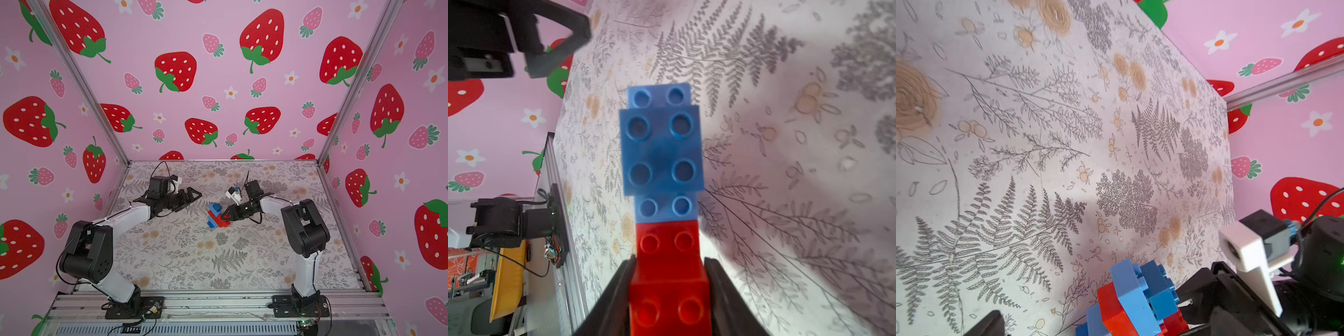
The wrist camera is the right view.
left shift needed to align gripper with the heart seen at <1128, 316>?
no
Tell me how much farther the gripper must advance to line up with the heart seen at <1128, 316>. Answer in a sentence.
The heart seen at <1128, 316> lies ahead of the gripper tips, along the gripper axis, by 5.3cm.
